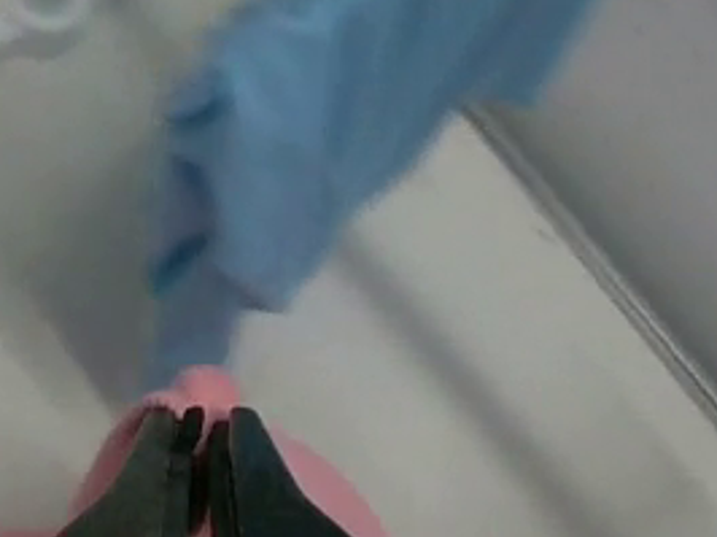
How far is it from pixel [12, 325] over to pixel [667, 44]?
[A] 10.5 inches
[B] 17.3 inches
[C] 6.3 inches
[D] 3.8 inches

B

How far is it from pixel [653, 381] over to pixel [602, 90]?
[A] 2.9 inches
[B] 4.8 inches
[C] 1.8 inches
[D] 7.7 inches

D

How far is it from pixel [324, 524] over to pixel [71, 260]?
[A] 38.4 inches
[B] 19.5 inches

B

I'd like the distance from the camera to pixel [653, 381].
[A] 11.8 inches
[B] 28.6 inches
[C] 18.4 inches

B

i need the depth for pixel [12, 325]
[A] 21.2 inches
[B] 41.7 inches

A

Checking: how far is pixel [667, 44] from my camera right now?
[A] 17.5 inches
[B] 27.4 inches

B

Is pixel [602, 90] more remote from the camera than pixel [324, 524]?
[A] No
[B] Yes

B

